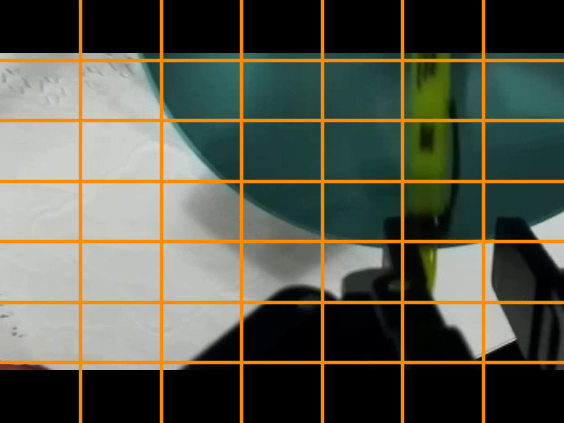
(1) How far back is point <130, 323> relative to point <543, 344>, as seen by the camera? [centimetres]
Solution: 21.8
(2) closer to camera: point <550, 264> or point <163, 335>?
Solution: point <550, 264>
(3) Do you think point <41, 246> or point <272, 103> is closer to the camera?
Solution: point <272, 103>
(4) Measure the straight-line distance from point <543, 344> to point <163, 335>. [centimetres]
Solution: 25.8
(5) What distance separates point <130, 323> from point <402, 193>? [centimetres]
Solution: 18.4
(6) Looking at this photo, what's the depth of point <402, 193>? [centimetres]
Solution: 24.3
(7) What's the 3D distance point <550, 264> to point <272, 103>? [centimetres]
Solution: 13.6
